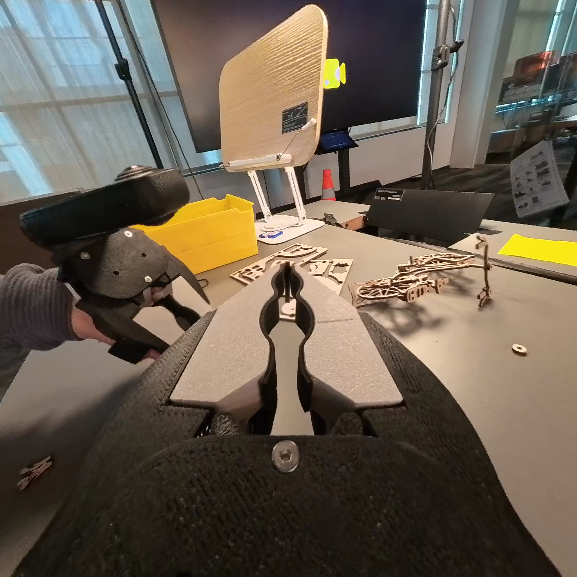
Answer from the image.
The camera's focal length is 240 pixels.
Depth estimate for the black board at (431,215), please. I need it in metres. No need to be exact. 0.49 m.
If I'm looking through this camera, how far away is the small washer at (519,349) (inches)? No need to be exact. Somewhere near 8 in.
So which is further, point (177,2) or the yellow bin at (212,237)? Point (177,2) sits farther back.
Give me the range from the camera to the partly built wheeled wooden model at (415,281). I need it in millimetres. The partly built wheeled wooden model at (415,281) sits about 274 mm away.
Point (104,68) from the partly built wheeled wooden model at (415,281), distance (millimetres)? It's about 3039 mm.
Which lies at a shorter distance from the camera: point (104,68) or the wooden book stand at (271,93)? The wooden book stand at (271,93) is nearer.
